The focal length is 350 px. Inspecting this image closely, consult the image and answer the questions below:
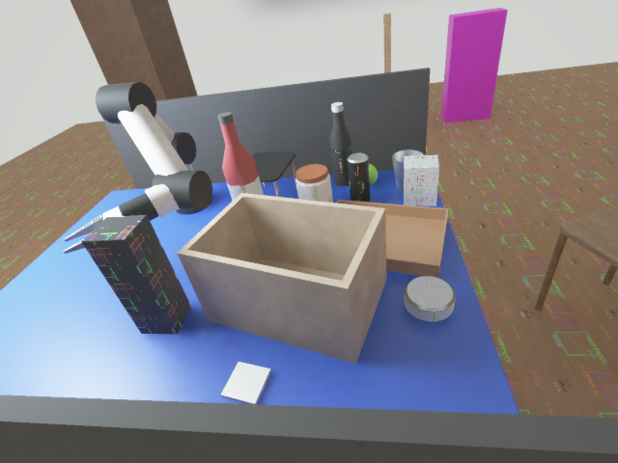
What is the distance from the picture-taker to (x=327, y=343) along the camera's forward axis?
561 millimetres

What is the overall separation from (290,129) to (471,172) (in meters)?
1.97

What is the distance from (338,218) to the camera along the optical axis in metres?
0.65

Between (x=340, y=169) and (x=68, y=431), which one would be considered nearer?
(x=68, y=431)

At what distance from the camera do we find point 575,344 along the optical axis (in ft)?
4.70

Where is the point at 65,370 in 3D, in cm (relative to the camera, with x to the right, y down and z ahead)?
(-43.9, 25.1, 63.3)

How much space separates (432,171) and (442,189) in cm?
182.6

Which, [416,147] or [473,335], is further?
[416,147]

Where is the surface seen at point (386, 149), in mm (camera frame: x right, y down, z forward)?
(263, -276, 1189)

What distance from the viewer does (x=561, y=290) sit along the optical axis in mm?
1660

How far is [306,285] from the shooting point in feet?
1.63

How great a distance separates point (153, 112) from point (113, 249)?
42.2 cm

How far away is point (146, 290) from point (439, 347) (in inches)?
19.55

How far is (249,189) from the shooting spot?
81.1cm

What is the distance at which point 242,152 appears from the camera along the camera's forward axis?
780mm

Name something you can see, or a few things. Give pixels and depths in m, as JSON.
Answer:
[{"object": "can", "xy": [358, 177], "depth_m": 0.879}, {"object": "box", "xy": [139, 273], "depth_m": 0.576}, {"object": "tile", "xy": [246, 383], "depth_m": 0.553}]

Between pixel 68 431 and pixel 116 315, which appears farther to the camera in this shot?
pixel 116 315

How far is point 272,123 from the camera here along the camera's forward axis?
46.40 inches
